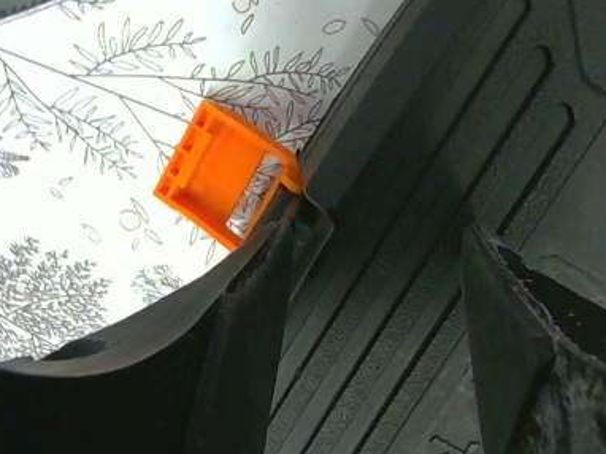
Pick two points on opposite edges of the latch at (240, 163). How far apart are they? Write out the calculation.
Actual size ≈ 3.8 cm
Edges: (197, 225), (264, 130)
Size in pixels = √((264 - 197)² + (225 - 130)²) = 116 px
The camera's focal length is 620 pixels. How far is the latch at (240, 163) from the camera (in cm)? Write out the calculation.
Distance = focal length · actual size / size in pixels = 620 · 3.8 / 116 = 20.3 cm
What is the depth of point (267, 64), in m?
0.202
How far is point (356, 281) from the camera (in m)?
0.150
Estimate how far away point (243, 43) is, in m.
0.200
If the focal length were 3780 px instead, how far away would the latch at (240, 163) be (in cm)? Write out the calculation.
Distance = focal length · actual size / size in pixels = 3780 · 3.8 / 116 = 123.8 cm
